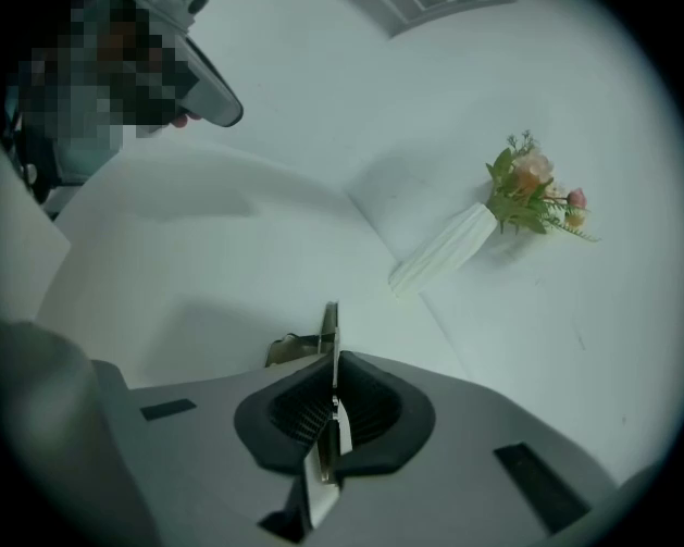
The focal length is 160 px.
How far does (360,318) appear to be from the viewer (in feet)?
0.700

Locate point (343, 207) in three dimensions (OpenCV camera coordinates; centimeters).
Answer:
(0.3, -18.9, 44.8)

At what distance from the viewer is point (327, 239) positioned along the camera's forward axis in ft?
0.953

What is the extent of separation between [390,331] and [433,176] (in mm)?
381

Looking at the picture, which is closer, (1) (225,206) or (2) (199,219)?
(2) (199,219)

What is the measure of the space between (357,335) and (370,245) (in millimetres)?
234

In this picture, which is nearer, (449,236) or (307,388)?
(307,388)

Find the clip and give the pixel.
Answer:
(330, 326)

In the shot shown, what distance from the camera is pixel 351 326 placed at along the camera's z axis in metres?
0.196

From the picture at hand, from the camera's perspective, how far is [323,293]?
20.6 centimetres

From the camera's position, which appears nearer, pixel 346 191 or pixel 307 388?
pixel 307 388

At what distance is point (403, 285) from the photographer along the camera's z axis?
277 millimetres

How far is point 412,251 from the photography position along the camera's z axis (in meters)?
0.387

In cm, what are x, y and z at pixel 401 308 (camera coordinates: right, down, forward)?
(10.6, 6.2, 28.0)

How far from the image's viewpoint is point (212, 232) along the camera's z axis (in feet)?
0.552

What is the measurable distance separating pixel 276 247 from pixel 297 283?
61 mm

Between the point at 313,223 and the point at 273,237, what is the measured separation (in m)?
0.101

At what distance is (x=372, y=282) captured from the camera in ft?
0.923
